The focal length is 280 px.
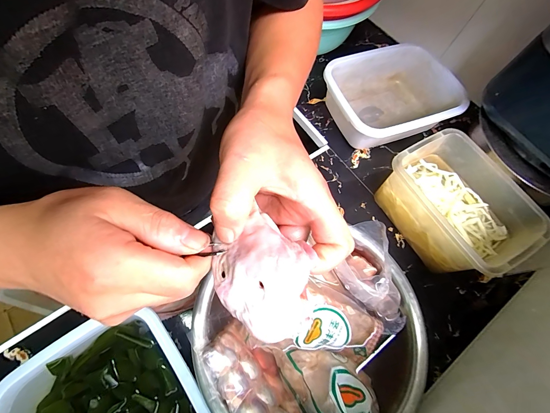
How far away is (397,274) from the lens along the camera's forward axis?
479 mm

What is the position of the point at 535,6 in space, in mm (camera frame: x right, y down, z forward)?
(587, -454, 639)

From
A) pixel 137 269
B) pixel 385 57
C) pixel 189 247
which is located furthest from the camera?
pixel 385 57

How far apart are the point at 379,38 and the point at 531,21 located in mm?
381

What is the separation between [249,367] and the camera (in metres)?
0.42

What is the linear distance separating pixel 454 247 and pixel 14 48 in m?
0.59

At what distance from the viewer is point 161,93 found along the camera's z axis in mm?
228

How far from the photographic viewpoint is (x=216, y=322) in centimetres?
47.3

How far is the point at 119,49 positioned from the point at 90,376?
17.84 inches

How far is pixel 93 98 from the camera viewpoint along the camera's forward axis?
0.642ft

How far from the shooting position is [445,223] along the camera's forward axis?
0.49 meters

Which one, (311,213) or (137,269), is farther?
(311,213)

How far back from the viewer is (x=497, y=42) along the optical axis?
74.3 cm

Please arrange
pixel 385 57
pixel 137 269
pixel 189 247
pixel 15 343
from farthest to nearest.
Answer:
pixel 385 57, pixel 15 343, pixel 189 247, pixel 137 269

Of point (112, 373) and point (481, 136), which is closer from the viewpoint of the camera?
point (112, 373)

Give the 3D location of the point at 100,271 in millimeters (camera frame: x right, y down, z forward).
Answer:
(-86, 32, 133)

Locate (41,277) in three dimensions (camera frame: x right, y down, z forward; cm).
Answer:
(-13.1, 4.0, 14.9)

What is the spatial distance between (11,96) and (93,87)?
4.9 cm

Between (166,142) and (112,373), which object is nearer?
(166,142)

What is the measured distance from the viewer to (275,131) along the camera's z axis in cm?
18.1

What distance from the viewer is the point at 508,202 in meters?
0.54

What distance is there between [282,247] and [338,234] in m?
0.04

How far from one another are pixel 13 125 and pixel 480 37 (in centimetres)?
105.1
